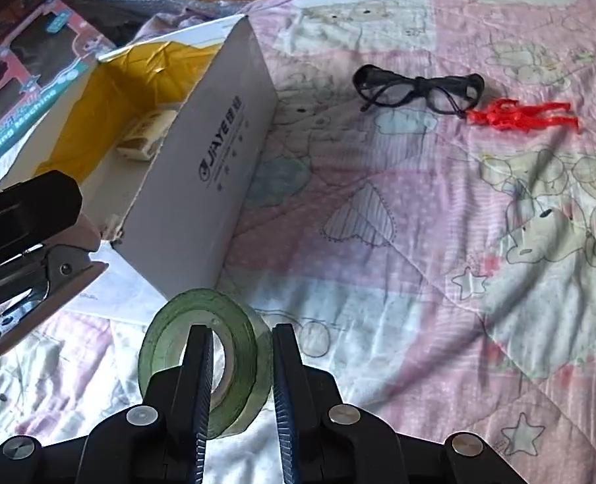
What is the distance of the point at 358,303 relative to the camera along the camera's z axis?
0.965 ft

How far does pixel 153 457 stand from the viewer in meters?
0.068

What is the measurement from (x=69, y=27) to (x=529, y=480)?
0.932 m

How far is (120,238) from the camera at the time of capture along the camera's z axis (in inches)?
8.76

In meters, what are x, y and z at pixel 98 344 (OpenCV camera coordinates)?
(-0.176, 0.094, 0.325)

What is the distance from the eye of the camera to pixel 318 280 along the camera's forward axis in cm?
31.4

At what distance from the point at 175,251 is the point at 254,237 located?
0.314ft

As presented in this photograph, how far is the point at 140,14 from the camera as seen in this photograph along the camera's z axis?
734 mm

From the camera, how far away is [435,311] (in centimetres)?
27.4

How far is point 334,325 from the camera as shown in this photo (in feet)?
0.947

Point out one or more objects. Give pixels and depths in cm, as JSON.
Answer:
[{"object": "tape roll", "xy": [243, 357], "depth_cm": 11.5}, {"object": "quilt", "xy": [506, 258], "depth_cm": 27.9}]

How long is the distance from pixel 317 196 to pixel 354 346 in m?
0.148

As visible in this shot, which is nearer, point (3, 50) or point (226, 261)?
point (226, 261)

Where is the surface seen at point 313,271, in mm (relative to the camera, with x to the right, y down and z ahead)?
(12, 23, 320)

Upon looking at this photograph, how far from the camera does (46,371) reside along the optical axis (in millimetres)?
320

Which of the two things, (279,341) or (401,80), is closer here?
(279,341)

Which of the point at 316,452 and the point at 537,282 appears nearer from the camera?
the point at 316,452

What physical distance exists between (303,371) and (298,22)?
64.1 cm
